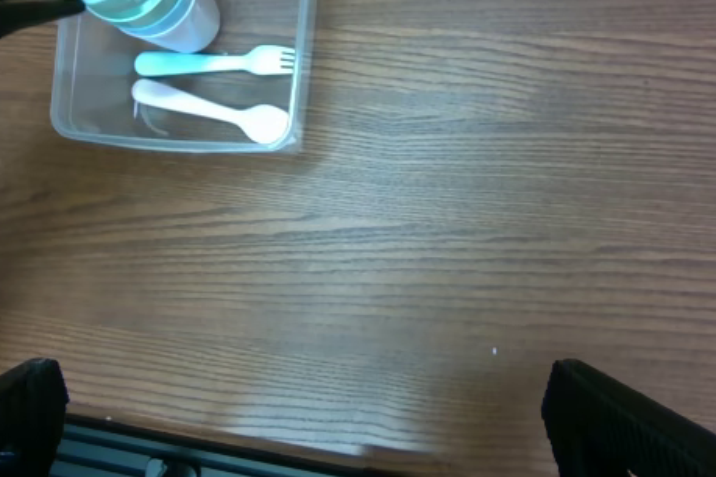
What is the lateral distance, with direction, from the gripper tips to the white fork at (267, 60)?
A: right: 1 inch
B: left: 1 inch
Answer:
B
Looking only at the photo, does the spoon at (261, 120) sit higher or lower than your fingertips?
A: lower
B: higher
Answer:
B
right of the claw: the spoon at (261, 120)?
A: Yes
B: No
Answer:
B
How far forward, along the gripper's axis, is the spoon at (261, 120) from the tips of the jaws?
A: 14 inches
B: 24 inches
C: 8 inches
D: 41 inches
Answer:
A
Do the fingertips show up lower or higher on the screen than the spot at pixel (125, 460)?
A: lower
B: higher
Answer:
B
